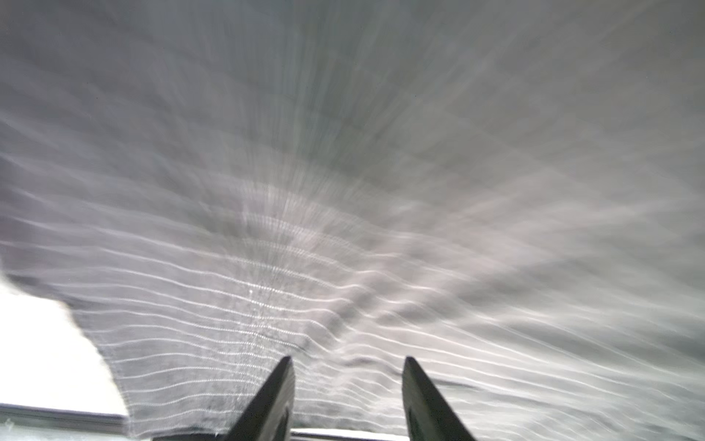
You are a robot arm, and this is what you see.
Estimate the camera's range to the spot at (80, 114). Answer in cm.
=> 7.3 cm
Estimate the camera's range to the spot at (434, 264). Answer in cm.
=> 11.0 cm
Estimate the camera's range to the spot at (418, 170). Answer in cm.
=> 8.4 cm
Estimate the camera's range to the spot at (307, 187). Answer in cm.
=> 8.8 cm
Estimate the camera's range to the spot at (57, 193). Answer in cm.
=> 8.8 cm
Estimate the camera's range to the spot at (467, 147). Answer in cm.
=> 7.9 cm
